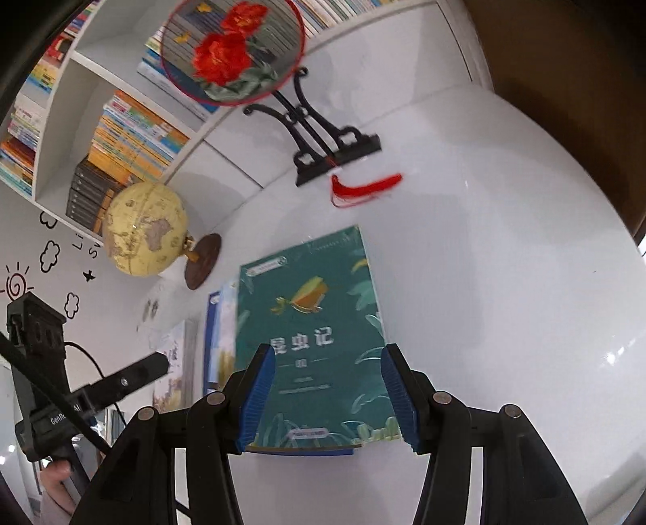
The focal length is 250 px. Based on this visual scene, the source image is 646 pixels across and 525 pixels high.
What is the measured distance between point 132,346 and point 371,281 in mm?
960

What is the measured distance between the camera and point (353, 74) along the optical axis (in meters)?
0.293

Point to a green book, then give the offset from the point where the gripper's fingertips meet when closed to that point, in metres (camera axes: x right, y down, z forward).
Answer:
(311, 335), offset (-0.015, 0.011, 0.107)

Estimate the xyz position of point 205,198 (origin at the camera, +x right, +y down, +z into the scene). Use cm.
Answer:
(-26.9, -19.4, 48.5)

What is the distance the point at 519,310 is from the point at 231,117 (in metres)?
0.486

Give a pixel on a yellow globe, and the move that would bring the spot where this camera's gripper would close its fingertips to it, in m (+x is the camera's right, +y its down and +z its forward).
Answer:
(145, 230), offset (-0.308, -0.131, 0.206)

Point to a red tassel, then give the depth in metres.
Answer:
(363,188), 0.307 metres

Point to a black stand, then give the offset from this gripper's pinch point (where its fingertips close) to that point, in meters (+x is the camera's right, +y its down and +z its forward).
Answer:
(323,145), offset (-0.005, -0.250, 0.209)

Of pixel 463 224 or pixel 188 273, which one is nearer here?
pixel 463 224

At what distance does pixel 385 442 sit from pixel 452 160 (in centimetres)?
31.4

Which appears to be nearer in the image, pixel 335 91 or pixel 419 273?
pixel 419 273

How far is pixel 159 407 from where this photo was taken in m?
0.395

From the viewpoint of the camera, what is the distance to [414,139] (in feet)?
0.972

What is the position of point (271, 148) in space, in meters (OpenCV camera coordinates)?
(-0.104, -0.260, 0.413)

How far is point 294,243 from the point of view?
13.75 inches

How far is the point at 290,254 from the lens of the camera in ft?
0.969

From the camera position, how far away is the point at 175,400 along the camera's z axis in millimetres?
362

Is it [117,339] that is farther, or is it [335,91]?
[117,339]

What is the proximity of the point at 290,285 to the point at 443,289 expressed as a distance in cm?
16.0

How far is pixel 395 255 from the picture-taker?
25.0cm

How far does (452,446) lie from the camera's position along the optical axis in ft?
0.169
